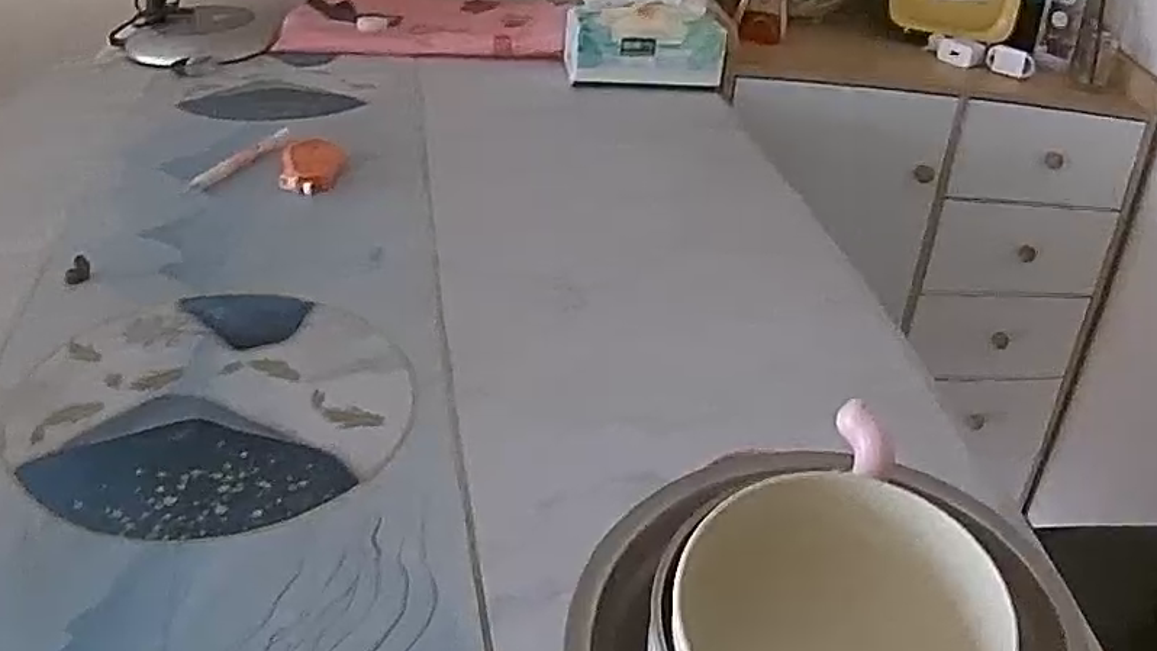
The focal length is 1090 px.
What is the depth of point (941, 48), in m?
1.311
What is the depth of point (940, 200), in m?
1.314
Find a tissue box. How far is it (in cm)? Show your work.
Location: (648, 45)
Endpoints: (564, 43), (727, 48)
Size in the image = sqrt((727 - 564)**2 + (48 - 43)**2) = 163 px
Actual size ~ 17.2 cm
Depth = focal length * actual size / size in the image = 1090 * 17.2 / 163 = 115.0 cm
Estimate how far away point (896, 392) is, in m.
0.685
